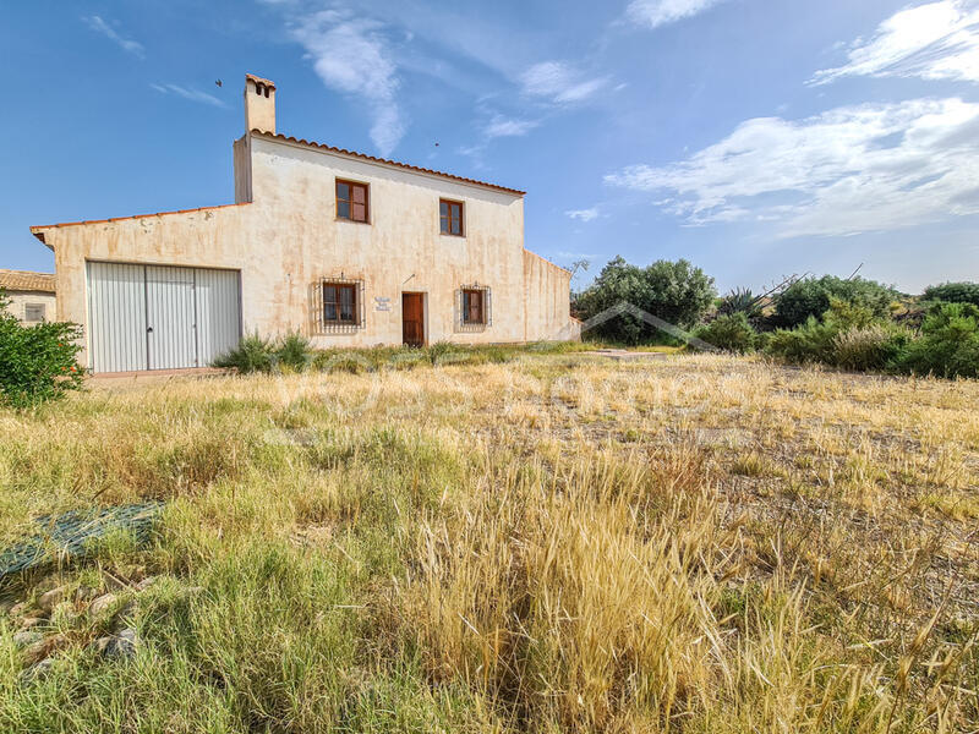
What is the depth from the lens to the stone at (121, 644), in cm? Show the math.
Opposite edges: (106, 643), (137, 643)
True size parallel to the image plane ≈ 10.1 cm
Apparent size = 137 - 106 = 31 px
Focal length ≈ 440 px
Distance from the camera = focal length * true size / apparent size = 440 * 10.1 / 31 = 143.4 cm
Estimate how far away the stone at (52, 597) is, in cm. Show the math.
Opposite edges: (40, 608), (64, 586)
True size parallel to the image plane ≈ 12.8 cm
Apparent size = sqrt((64 - 40)^2 + (608 - 586)^2) = 33 px
Distance from the camera = focal length * true size / apparent size = 440 * 12.8 / 33 = 170.7 cm
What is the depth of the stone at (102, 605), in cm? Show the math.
Opposite edges: (89, 609), (118, 597)
True size parallel to the image plane ≈ 11.9 cm
Apparent size = sqrt((118 - 89)^2 + (609 - 597)^2) = 31 px
Distance from the camera = focal length * true size / apparent size = 440 * 11.9 / 31 = 168.9 cm
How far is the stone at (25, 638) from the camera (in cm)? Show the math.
Opposite edges: (13, 641), (42, 634)
True size parallel to the image plane ≈ 10.5 cm
Apparent size = sqrt((42 - 13)^2 + (641 - 634)^2) = 30 px
Distance from the camera = focal length * true size / apparent size = 440 * 10.5 / 30 = 154.0 cm
